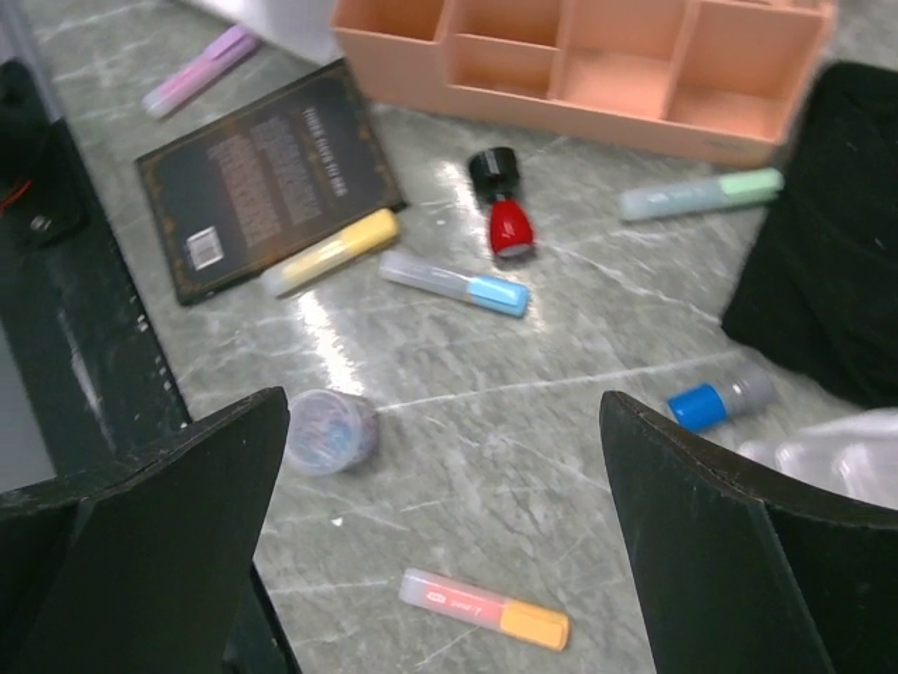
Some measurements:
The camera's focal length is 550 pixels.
**If a zoomed-in crop is centered on the blue-capped marker at (494, 294) and I want it on the small labelled bottle at (740, 393) instead, which way do I slide the crop, right or left?
Options: left | right**
right

**Looking at a see-through print of this image from the printed side, is the small labelled bottle at (740, 393) to the left or right of the blue-capped marker at (494, 294)?
Options: left | right**
right

**Would nudging the orange highlighter at (531, 624) a little to the left in the camera's view make the gap between the orange highlighter at (531, 624) and the gripper larger or smaller?
Options: larger | smaller**
smaller

